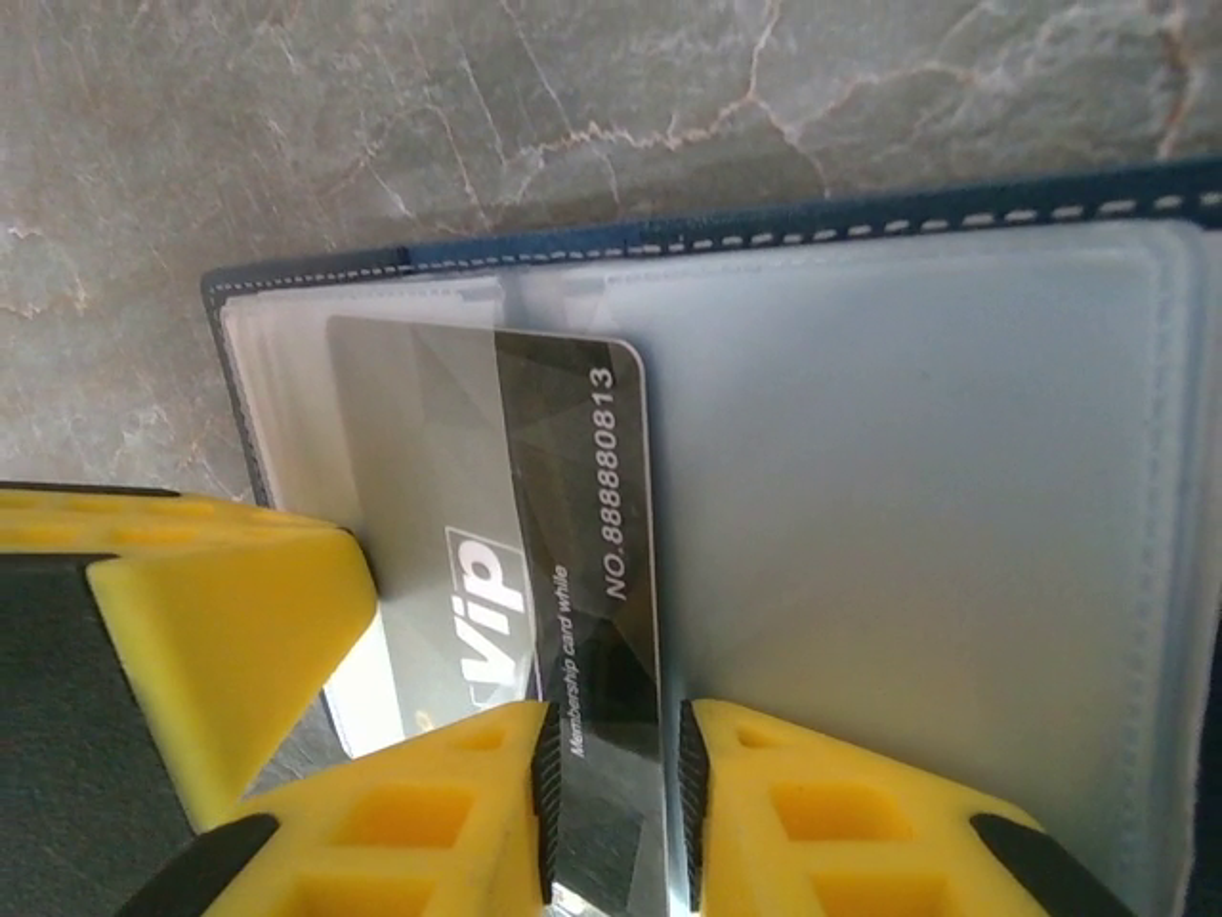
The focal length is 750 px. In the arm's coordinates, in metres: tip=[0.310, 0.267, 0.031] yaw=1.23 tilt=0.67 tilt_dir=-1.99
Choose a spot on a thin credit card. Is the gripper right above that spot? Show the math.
Thin credit card: at (499, 444)
Where the gripper would land: (626, 729)
Offset right in the picture ≈ -0.022 m
Offset up in the picture ≈ 0.034 m
Picture right, in the arm's axes = (cos(yaw), sin(yaw)) = (cos(1.23), sin(1.23)) = (0.334, 0.942)
Picture up, in the arm's axes = (-sin(yaw), cos(yaw)) = (-0.942, 0.334)
Move = offset right × picture right + offset up × picture up = -0.022 × (0.334, 0.942) + 0.034 × (-0.942, 0.334) = (-0.039, -0.009) m
New position = tip + move = (0.310, 0.267) + (-0.039, -0.009) = (0.271, 0.258) m
Length of the move = √((-0.039)² + (-0.009)²) = 0.040 m
Lined up (within 0.02 m)? 0.040 ≥ 0.02, so no
